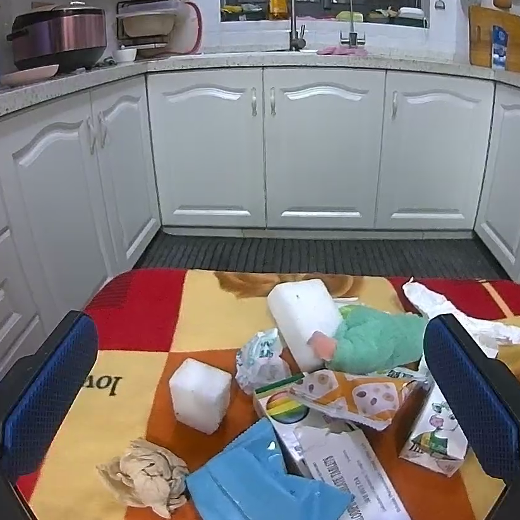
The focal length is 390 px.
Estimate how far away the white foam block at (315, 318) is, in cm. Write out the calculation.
Real span: about 5.8 cm
Endpoints: (281, 334), (338, 308)
Span in pixels = sqrt((338 - 281)^2 + (334 - 308)^2) = 63 px
Depth = focal length * real span / span in pixels = 390 * 5.8 / 63 = 35.9 cm
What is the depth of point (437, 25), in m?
1.658
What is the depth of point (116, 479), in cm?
21.0
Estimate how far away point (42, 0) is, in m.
1.214
